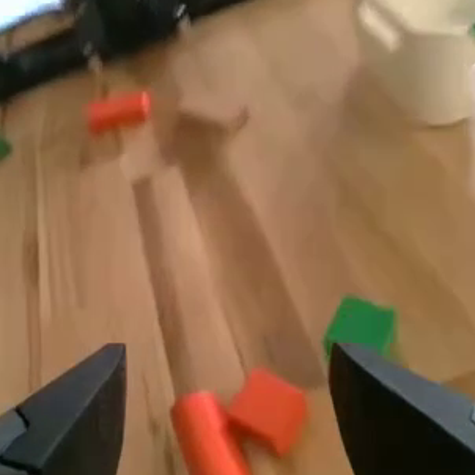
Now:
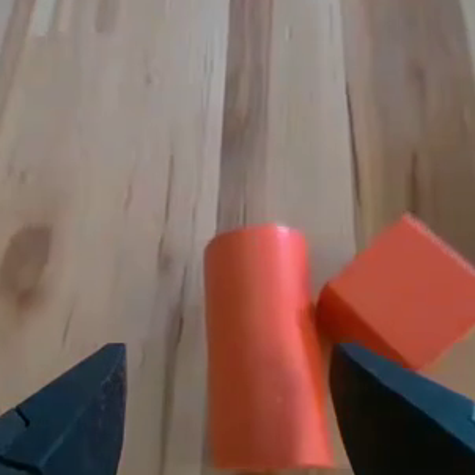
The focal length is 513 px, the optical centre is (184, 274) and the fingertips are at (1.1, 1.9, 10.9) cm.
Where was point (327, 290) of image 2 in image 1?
[230, 416]
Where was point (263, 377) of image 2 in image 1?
[212, 467]
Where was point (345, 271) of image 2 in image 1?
[235, 405]
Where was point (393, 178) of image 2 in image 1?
[259, 354]
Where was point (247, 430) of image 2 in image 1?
out of view
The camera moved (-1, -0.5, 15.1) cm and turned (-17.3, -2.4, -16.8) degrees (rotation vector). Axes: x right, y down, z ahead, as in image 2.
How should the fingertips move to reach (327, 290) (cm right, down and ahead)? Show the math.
In image 1: (230, 416)
Lens distortion: small
With the camera's turn undone = (230, 416) rotated by (17.3, 2.4, 16.8) degrees = (230, 270)
Parallax in x = 230 - 327 = -97 px
Pixels from centre = 230 - 184 = 46 px
Depth = (focal length × move right - pixels from centre × move ahead) / parallax = (513 × (-1) - 46 × 15.1) / (-97) = (-513 - 694.6) / (-97) = -1207.6 / (-97) = 12.4 cm
Right of the camera = (x - centre x) × depth / focal length = (327 - 184) × 12.4 / 513 = 3.5 cm
Down from the camera = (y - centre y) × depth / focal length = (290 - 274) × 12.4 / 513 = 0.4 cm
Offset = (right, down, depth) - fingertips = (3.5, 0.4, 12.4) - (1.1, 1.9, 10.9) = (2.4, -1.5, 1.5) cm
Between the fingers? no
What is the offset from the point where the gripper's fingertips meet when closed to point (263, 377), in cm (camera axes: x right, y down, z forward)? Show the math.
In image 1: (212, 467)
Lens distortion: small
With the camera's turn undone = (212, 467) rotated by (17.3, 2.4, 16.8) degrees = (199, 309)
Parallax in y = 309 - 377 = -68 px
Pixels from centre = 309 - 274 = 35 px
Depth = (focal length × move down - pixels from centre × move ahead) / parallax = (513 × (-0.5) - 35 × 15.1) / (-68) = (-256.5 - 528.5) / (-68) = -785 / (-68) = 11.5 cm
Right of the camera = (x - centre x) × depth / focal length = (263 - 184) × 11.5 / 513 = 1.8 cm
Down from the camera = (y - centre y) × depth / focal length = (377 - 274) × 11.5 / 513 = 2.3 cm
Offset = (right, down, depth) - fingertips = (1.8, 2.3, 11.5) - (1.1, 1.9, 10.9) = (0.7, 0.4, 0.6) cm
Between the fingers? yes
